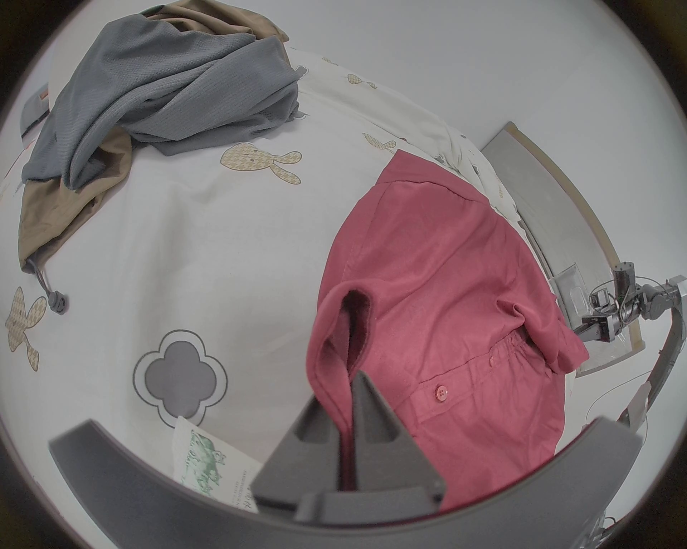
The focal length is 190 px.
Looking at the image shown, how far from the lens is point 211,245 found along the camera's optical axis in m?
0.098

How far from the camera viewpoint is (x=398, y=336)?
11.4 centimetres

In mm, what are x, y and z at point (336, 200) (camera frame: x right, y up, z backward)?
(-6, 71, -168)

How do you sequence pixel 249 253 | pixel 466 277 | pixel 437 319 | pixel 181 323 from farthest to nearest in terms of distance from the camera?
1. pixel 466 277
2. pixel 437 319
3. pixel 249 253
4. pixel 181 323

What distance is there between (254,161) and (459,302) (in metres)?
0.234

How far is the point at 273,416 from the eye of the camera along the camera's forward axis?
0.078 meters

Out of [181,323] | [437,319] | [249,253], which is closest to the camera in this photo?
[181,323]

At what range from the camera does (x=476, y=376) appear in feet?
0.434

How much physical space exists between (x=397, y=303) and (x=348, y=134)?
0.296 metres

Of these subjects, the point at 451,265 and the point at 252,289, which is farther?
the point at 451,265

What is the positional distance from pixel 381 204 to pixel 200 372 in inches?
6.40

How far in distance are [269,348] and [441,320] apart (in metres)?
0.128

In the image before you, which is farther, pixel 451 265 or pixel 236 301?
pixel 451 265

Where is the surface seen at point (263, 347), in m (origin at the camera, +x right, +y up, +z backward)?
(-0.043, -0.039, -0.091)

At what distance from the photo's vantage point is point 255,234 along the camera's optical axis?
11.7 centimetres

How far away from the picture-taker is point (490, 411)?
0.123 metres

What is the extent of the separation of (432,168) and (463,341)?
0.630ft

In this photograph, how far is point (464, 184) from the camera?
0.190 metres

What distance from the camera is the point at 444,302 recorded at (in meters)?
0.139

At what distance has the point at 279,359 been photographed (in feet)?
0.302

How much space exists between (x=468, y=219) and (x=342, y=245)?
0.145 meters

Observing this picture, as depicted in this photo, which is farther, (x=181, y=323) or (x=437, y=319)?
(x=437, y=319)

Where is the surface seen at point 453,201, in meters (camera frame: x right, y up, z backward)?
(0.114, 0.077, -0.164)
